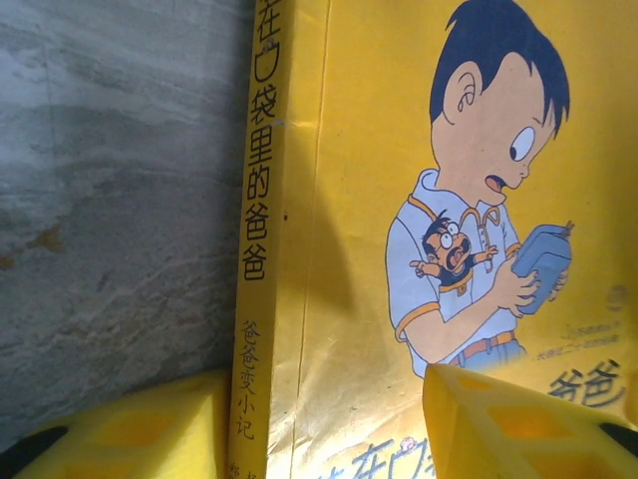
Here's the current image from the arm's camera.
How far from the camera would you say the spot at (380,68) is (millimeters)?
80mm
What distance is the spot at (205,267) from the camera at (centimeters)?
8.3cm
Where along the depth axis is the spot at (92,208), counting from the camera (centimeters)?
7.0cm
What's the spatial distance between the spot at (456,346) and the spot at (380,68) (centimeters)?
7.4cm
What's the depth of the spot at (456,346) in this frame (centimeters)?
10.7cm
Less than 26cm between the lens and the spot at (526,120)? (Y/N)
Y
